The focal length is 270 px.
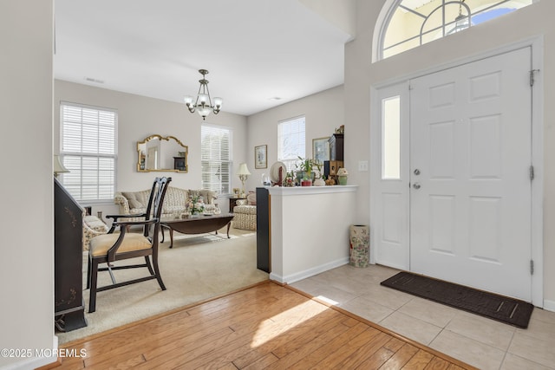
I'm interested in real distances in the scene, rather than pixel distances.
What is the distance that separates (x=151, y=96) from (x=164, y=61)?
2.00 metres

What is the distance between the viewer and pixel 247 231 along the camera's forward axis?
537cm

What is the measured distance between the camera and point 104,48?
3.72 m

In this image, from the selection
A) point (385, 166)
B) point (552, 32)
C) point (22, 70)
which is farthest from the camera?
point (385, 166)

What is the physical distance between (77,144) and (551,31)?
22.1 feet

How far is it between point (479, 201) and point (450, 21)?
1.80 meters

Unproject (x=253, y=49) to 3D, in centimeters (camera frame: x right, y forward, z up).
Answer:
(-34, 384, 193)

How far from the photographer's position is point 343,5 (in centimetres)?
326

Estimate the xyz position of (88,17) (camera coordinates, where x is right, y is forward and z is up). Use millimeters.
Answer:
(-2117, 3021, 1878)

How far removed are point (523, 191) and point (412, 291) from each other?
121 cm

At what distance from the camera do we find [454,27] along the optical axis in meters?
2.64

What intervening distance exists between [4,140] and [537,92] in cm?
350

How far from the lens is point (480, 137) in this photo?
7.92ft

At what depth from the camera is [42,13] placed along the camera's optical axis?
4.53 feet

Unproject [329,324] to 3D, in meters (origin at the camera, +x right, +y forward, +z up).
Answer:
(0.36, 1.86, -0.96)

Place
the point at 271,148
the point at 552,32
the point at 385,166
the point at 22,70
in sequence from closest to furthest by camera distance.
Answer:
1. the point at 22,70
2. the point at 552,32
3. the point at 385,166
4. the point at 271,148

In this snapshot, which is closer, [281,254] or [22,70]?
[22,70]

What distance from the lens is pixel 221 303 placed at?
217 cm

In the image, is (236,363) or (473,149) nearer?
(236,363)

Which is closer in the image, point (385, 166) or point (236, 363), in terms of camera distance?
point (236, 363)

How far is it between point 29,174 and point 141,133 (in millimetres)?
4923

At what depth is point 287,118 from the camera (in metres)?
6.50

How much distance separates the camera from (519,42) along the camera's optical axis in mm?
2186
